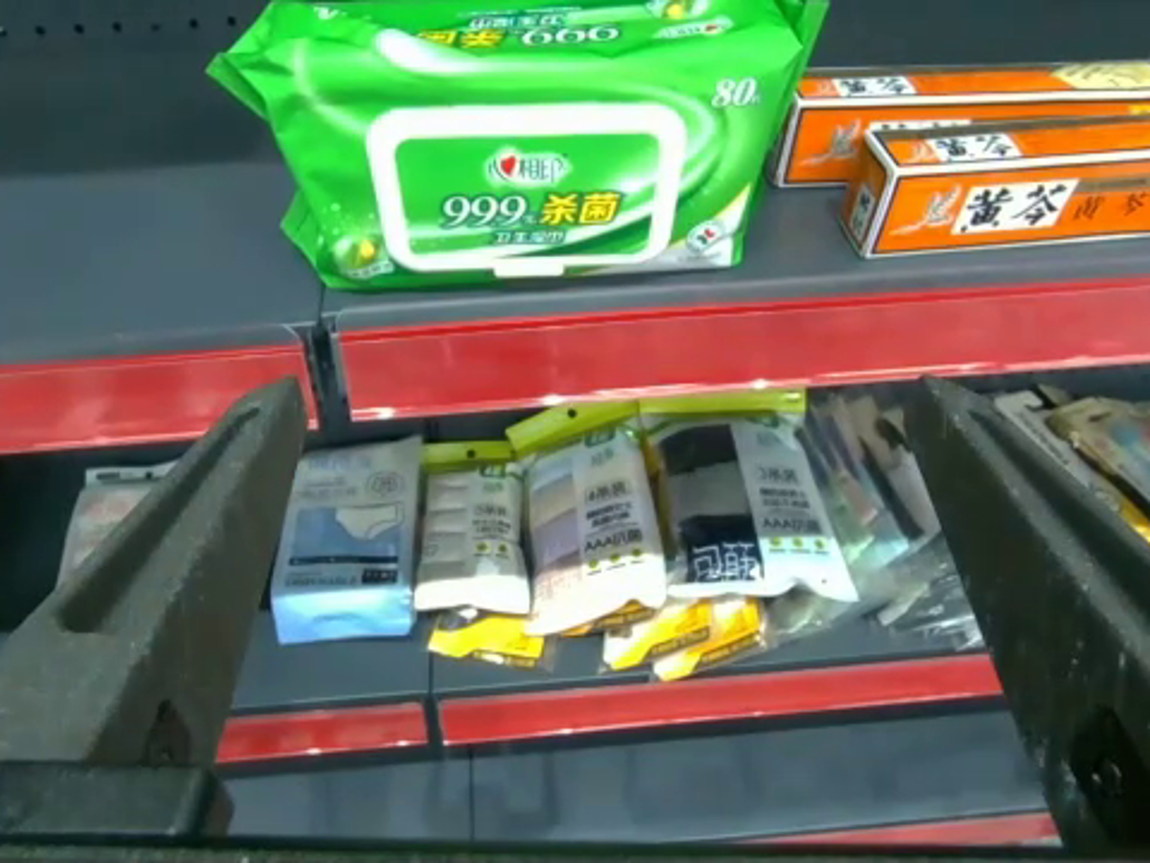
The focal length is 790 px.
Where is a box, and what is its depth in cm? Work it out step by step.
Location: (1036, 180)
Endpoints: (1072, 120), (1081, 239)
Span in the image = sqrt((1081 - 1072)**2 + (239 - 120)**2) = 119 px
True span ~ 5.4 cm
Distance from the camera = focal length * true span / span in the image = 790 * 5.4 / 119 = 35.8 cm
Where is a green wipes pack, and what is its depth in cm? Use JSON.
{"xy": [525, 140], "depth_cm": 27.8}
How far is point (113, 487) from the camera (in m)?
0.752
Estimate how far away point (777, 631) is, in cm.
64.8
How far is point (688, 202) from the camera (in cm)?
30.7
